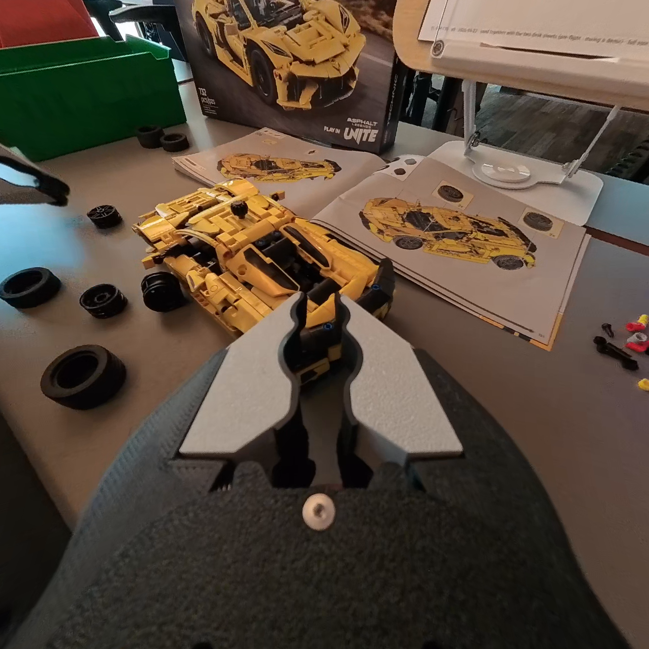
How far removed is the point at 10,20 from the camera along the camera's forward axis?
65.5 centimetres

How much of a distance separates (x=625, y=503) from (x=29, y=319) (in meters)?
0.464

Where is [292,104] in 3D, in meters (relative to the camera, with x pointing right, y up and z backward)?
(-0.052, 0.361, -0.447)

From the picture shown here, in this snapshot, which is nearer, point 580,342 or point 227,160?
point 580,342

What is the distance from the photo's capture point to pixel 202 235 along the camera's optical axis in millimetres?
209

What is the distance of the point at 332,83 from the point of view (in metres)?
0.399

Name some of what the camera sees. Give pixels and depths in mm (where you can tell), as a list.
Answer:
- grey table [491,404]
- white stand [509,172]: 379 mm
- yellow lego car [245,260]: 197 mm

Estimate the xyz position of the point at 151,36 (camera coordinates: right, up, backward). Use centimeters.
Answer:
(-129.3, 214.8, -203.2)

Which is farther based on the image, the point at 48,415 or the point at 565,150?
the point at 565,150

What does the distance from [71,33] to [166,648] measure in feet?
4.180

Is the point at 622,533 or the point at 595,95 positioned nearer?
the point at 622,533

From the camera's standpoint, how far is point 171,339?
0.232 m

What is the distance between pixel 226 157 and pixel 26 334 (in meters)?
0.348

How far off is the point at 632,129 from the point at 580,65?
332.2cm

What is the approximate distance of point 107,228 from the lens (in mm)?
328

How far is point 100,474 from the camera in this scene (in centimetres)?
17.1

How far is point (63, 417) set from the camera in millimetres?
193

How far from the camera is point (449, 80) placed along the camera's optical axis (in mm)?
1370
